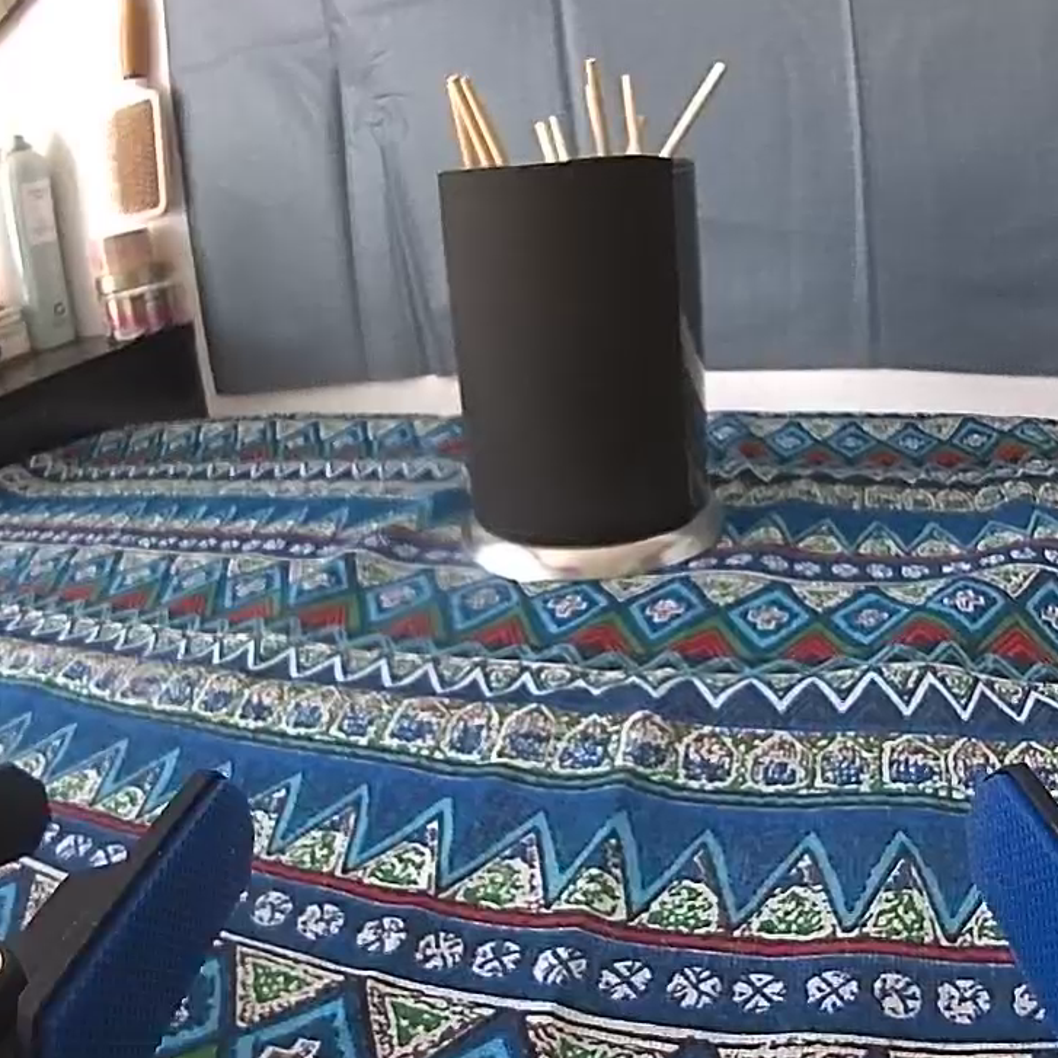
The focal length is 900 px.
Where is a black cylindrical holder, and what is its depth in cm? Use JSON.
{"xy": [572, 264], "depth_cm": 32.3}
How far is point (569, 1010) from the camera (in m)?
0.166
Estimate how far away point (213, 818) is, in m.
0.097
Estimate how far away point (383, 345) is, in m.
0.725
